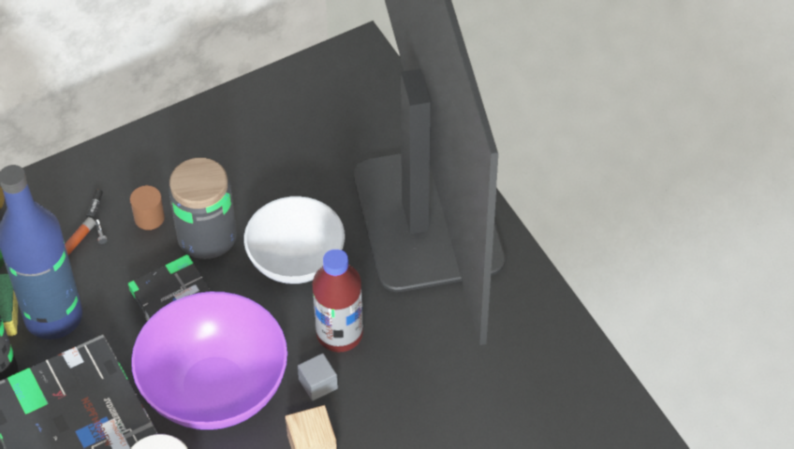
Judging from the image, how far is the bottle near (337,303) from the monitor near (454,158)? Give it in feet.
approximately 0.9 feet
The monitor near (454,158) — depth? Give it in feet.
approximately 6.9 feet
What is the depth value of the bottle near (337,303)? Give it in feet.
approximately 7.3 feet
